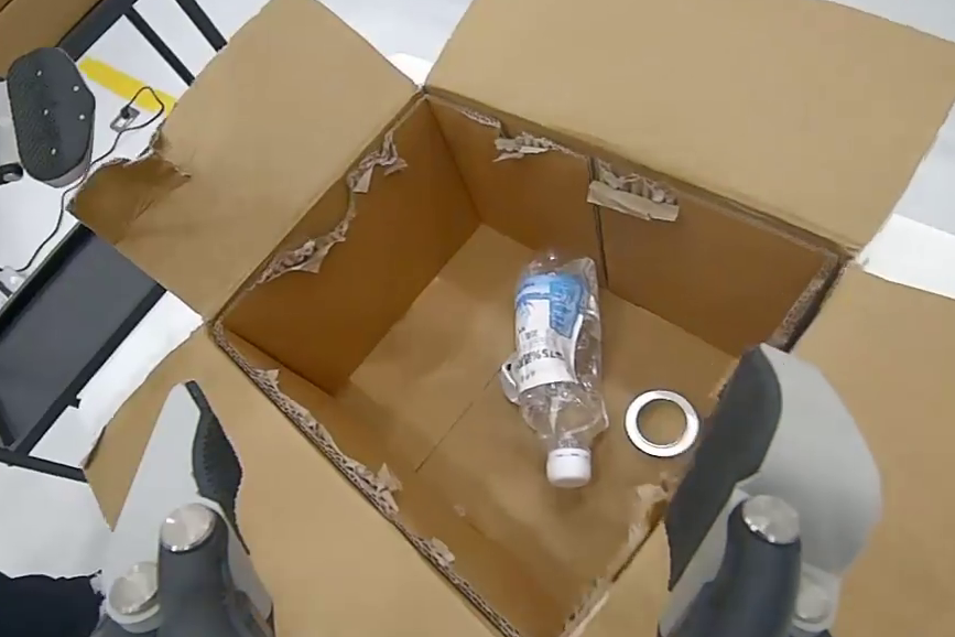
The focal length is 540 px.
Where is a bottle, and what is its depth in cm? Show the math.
Position in the image: (557, 294)
Endpoints: (512, 374), (599, 367)
Size in the image = √((599 − 512)² + (374 − 367)²) = 87 px
True size ≈ 6.5 cm
Depth = focal length × true size ÷ size in the image = 540 × 6.5 ÷ 87 = 40.3 cm
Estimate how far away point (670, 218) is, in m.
0.308
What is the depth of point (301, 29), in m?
0.392
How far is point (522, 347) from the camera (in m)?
0.381
